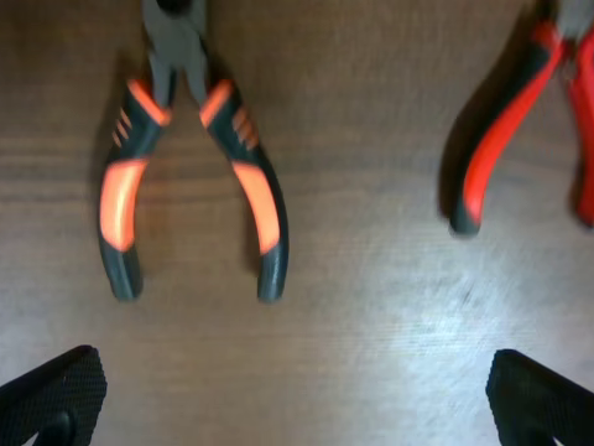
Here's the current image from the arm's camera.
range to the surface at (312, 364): 20.6 cm
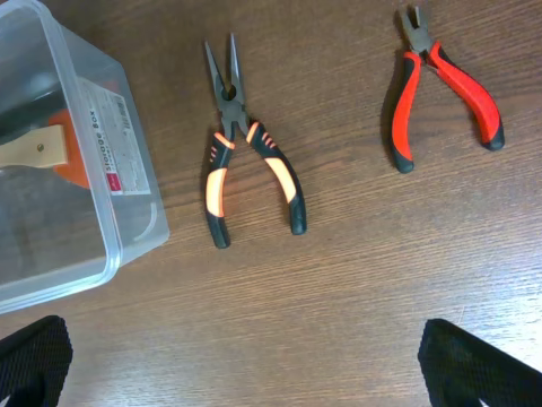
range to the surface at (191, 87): 29.9 cm
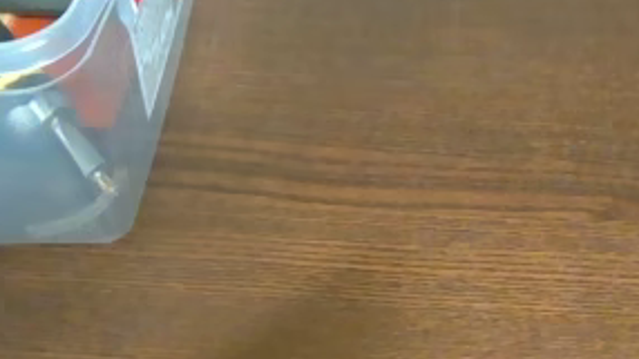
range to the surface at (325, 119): 30.0 cm
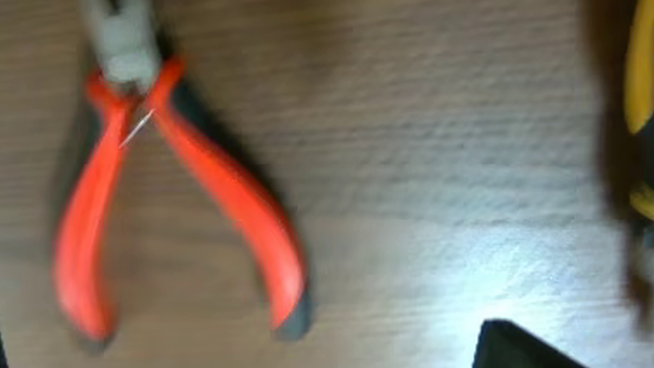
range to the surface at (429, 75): 14.0 cm
